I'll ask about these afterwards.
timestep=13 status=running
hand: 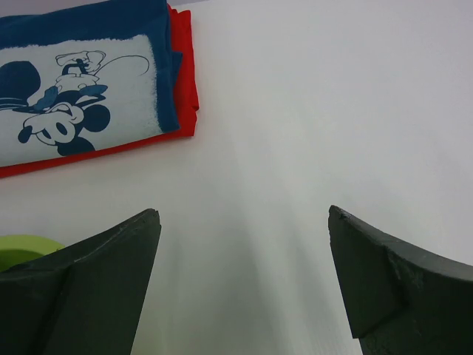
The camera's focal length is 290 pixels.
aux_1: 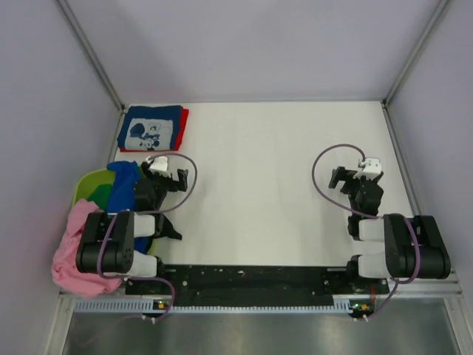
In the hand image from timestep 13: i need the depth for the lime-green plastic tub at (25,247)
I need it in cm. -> 15.1 cm
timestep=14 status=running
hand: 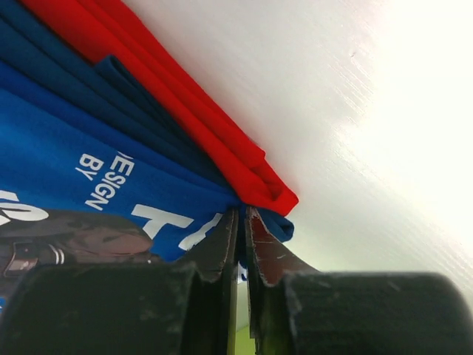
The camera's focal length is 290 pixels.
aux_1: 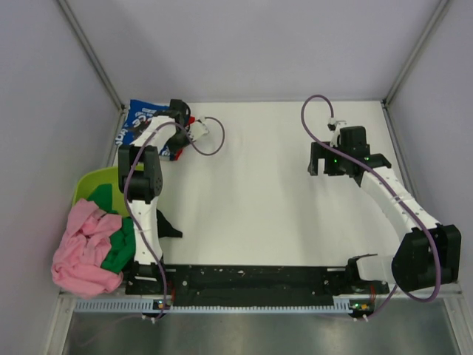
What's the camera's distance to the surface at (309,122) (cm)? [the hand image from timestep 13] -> 29.3 cm
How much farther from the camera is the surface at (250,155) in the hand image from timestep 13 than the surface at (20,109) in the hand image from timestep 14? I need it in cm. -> 16.6 cm
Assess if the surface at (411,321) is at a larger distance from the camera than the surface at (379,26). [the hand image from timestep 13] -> no
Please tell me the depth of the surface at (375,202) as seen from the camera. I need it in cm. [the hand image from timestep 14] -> 14.3 cm
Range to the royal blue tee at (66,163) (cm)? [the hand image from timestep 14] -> 11.9 cm
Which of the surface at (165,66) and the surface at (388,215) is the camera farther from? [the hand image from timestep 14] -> the surface at (388,215)
